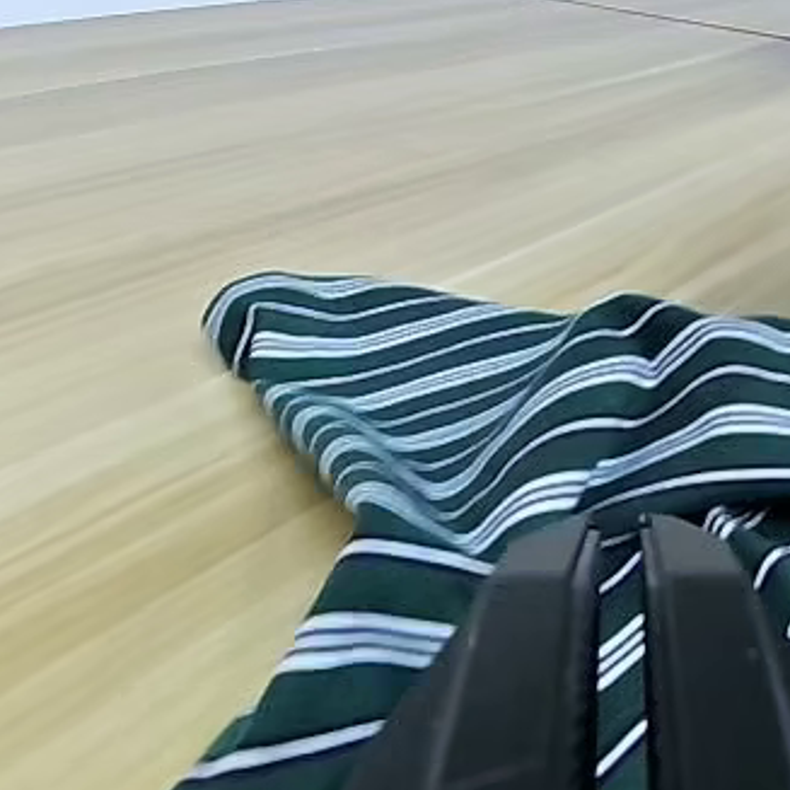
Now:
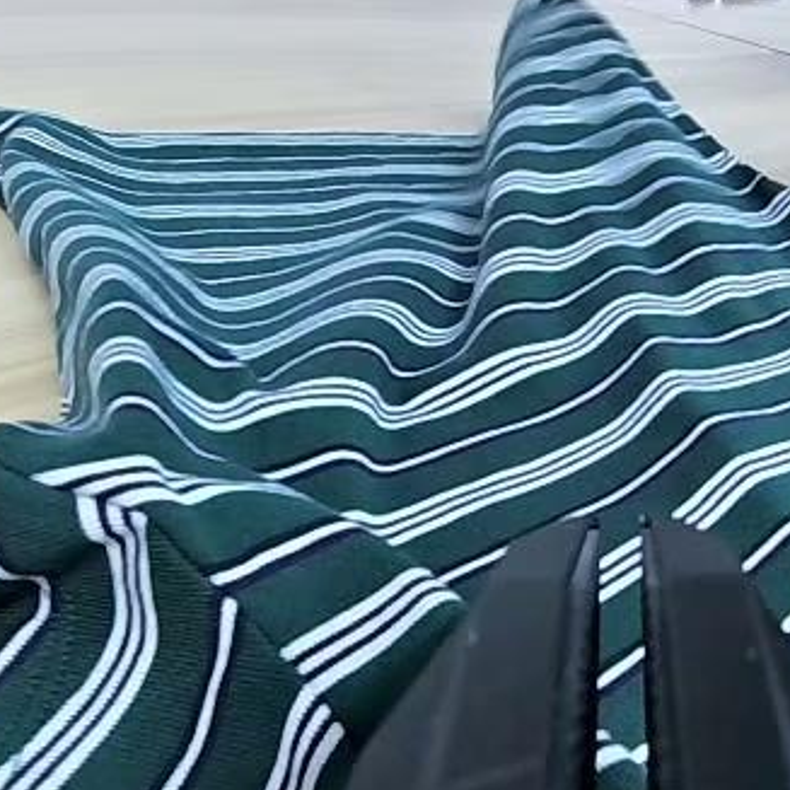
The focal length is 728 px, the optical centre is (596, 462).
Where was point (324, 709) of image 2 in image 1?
hidden
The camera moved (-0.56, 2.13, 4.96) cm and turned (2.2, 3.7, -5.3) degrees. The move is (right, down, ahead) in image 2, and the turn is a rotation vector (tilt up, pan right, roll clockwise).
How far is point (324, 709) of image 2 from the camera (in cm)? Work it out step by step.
In image 1: hidden, so can't triangulate
Depth ≈ 12.1 cm
